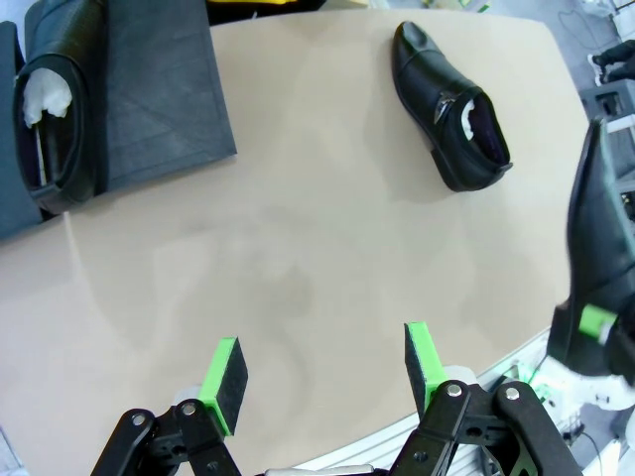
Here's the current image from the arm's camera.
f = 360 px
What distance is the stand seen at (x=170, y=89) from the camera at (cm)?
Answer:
32.8 centimeters
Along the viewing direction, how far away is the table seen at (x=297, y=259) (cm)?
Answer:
43.9 centimeters
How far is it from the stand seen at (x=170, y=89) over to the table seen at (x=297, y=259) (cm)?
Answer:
24.6 centimeters
